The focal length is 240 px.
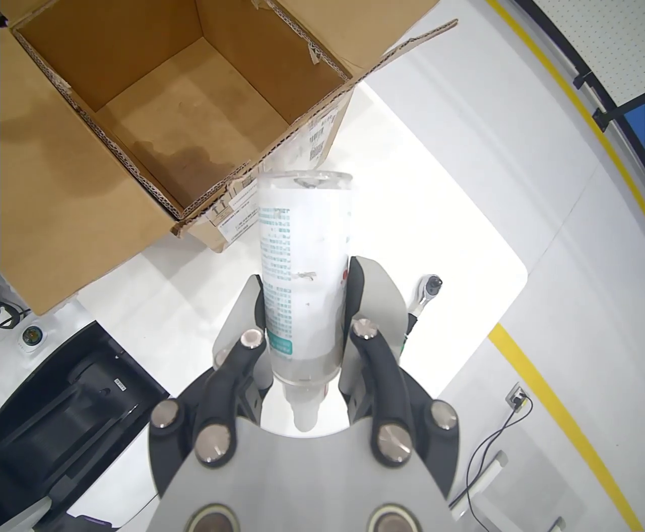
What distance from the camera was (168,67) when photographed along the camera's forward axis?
0.366 meters

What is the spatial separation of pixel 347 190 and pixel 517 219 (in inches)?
61.20

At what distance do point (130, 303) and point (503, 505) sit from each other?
1771 mm

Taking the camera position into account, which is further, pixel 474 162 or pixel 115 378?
pixel 474 162

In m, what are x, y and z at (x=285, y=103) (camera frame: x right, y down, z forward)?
(-0.044, -0.248, 0.352)

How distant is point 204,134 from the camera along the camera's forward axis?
37.0 cm

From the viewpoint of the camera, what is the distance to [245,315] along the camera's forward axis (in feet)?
0.321

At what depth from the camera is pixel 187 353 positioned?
1.181ft

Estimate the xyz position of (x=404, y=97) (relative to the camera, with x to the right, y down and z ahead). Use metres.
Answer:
(0.450, -0.853, 1.152)

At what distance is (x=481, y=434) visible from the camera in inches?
42.31

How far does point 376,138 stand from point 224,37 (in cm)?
27.9

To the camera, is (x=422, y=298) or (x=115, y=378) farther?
(x=115, y=378)

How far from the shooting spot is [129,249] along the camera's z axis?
19.2 centimetres

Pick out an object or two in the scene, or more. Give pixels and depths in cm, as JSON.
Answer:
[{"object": "ratchet wrench", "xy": [428, 292], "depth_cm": 39.3}, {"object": "box", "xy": [242, 96], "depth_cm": 38.0}, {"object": "bottle", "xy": [302, 242], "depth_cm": 8.6}]

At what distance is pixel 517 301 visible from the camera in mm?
1170

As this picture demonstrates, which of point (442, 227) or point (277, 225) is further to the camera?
point (442, 227)

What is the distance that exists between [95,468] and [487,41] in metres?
2.572

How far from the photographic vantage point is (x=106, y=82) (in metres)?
0.323
